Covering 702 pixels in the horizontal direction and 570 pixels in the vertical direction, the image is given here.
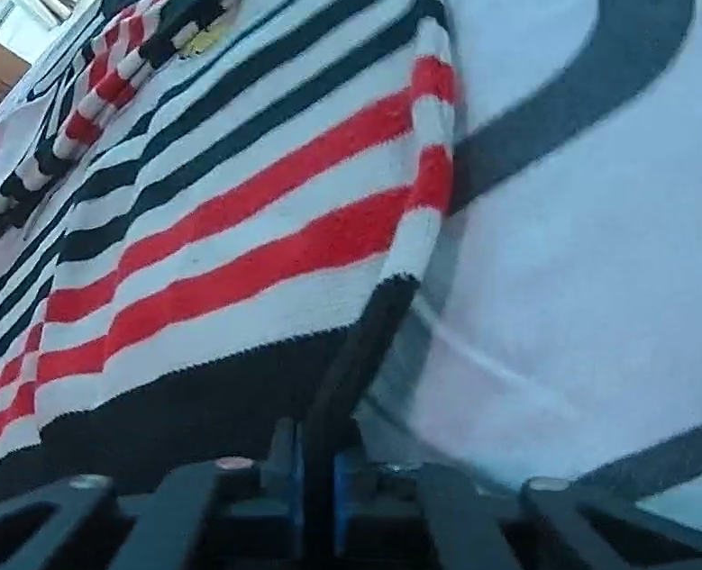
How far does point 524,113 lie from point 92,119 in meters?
0.310

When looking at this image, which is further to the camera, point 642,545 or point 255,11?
point 255,11

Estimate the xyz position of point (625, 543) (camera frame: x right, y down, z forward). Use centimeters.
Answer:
(3.4, 3.2, 7.4)

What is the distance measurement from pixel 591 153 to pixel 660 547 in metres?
0.094

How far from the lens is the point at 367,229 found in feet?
0.574

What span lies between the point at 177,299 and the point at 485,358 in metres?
0.121

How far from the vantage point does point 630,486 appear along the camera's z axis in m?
0.105

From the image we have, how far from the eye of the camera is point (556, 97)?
15.4 centimetres

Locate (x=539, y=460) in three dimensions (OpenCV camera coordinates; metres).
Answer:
(0.035, 0.033, 0.119)

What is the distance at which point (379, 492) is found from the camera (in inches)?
3.71

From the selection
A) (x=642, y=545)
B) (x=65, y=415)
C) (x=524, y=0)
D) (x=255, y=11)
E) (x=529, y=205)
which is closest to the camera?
(x=642, y=545)

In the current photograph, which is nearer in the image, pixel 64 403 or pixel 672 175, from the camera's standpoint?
pixel 672 175

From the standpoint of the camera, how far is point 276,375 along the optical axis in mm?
174

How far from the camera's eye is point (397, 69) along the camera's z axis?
19.5 centimetres

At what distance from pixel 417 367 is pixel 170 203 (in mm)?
148

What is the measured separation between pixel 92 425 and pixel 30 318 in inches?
5.36

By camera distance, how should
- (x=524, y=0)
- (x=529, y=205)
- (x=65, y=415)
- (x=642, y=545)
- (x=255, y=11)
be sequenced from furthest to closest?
1. (x=255, y=11)
2. (x=65, y=415)
3. (x=524, y=0)
4. (x=529, y=205)
5. (x=642, y=545)

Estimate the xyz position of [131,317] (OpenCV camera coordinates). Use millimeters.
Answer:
(-81, 12, 238)

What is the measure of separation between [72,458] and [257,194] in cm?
11.7

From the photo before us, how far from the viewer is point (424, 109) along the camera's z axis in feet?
0.585

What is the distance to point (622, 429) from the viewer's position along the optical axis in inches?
4.37

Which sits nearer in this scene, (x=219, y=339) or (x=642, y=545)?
(x=642, y=545)

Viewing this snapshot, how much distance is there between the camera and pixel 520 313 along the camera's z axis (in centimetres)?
13.6
